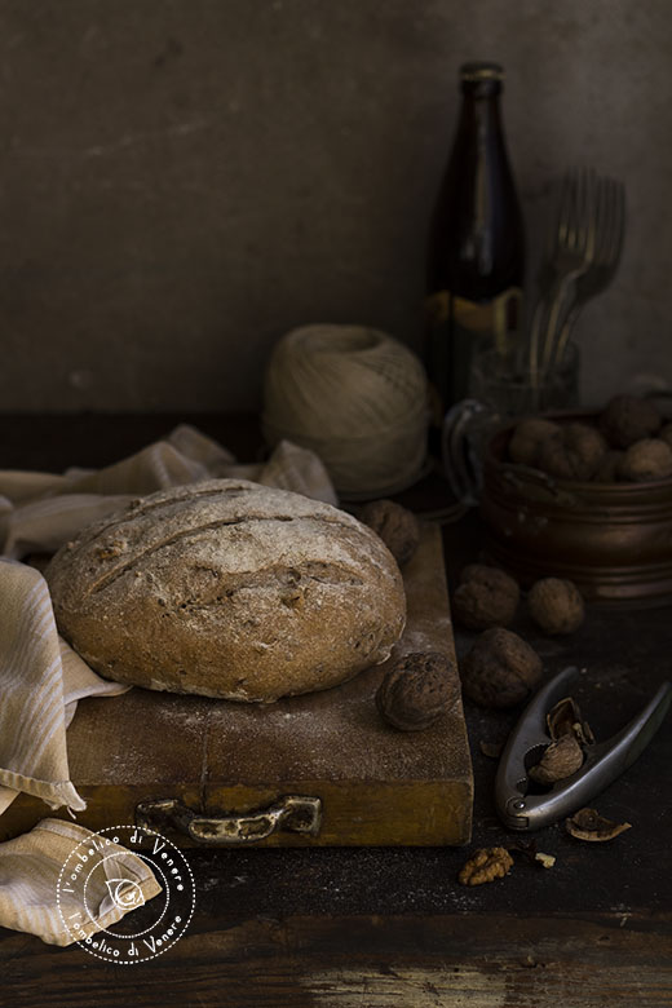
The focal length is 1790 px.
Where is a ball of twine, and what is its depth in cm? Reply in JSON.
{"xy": [349, 405], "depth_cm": 116.8}
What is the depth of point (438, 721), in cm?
90.8
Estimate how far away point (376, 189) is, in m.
1.282
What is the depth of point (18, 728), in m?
0.889
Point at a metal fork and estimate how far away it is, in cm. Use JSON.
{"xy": [564, 262], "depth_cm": 120.9}
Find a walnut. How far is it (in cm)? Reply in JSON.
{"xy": [416, 690], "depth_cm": 89.2}
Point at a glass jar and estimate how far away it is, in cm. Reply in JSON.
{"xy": [498, 410], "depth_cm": 117.2}
